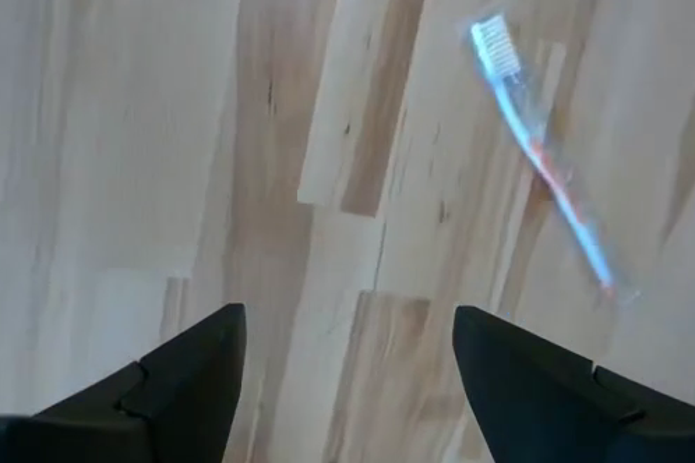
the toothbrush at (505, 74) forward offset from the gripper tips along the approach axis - 15.7 cm
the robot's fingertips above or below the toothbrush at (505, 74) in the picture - below
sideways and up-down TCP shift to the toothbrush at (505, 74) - 9.1 cm to the right, 6.4 cm up
